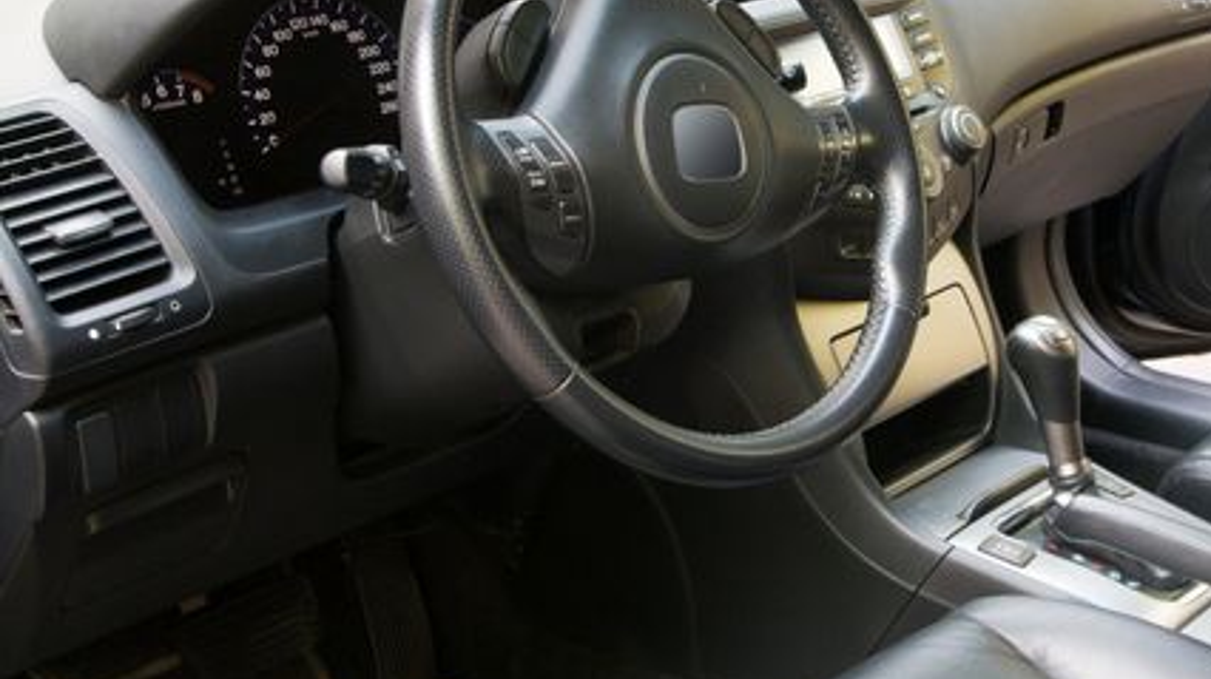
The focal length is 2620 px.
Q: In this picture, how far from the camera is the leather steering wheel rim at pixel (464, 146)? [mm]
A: 1425 mm
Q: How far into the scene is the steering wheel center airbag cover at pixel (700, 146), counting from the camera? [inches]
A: 60.0 in
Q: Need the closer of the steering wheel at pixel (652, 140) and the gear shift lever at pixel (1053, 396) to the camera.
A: The steering wheel
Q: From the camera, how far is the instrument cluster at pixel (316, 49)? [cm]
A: 167.5 cm
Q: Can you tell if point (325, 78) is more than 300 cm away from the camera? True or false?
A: False
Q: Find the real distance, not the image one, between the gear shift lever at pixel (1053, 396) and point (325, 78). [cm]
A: 54.2 cm
